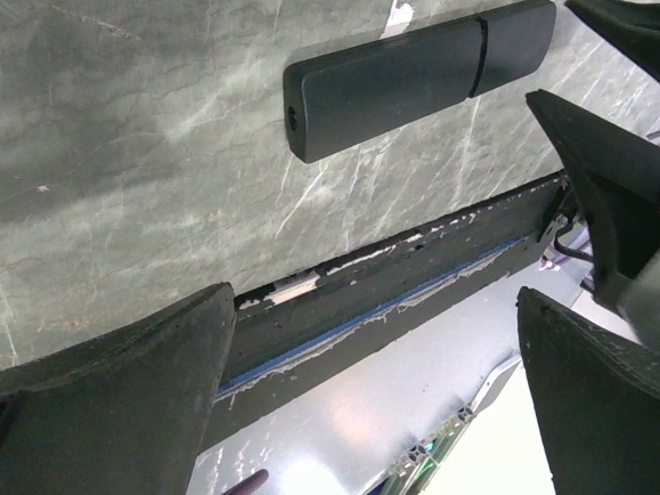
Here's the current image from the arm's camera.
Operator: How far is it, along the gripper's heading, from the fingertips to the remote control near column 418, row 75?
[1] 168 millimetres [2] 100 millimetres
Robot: 2
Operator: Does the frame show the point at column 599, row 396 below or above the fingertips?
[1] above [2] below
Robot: 2
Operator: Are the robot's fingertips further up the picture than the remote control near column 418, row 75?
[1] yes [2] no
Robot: 2
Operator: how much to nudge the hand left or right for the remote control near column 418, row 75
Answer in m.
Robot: Right 0.016 metres.
